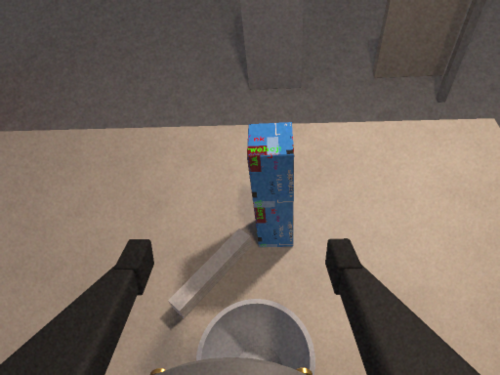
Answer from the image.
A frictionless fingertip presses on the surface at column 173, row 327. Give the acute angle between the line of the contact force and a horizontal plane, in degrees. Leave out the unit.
90
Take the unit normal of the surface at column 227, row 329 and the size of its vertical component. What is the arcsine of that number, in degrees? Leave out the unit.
21
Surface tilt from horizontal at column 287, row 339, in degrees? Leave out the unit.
59
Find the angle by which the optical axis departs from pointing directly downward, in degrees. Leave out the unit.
40
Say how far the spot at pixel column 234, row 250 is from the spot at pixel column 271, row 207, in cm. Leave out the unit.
7.5
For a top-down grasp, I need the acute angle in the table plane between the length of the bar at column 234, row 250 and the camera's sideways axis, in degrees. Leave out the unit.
49
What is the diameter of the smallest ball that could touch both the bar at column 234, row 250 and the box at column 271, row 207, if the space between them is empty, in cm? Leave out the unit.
0.8
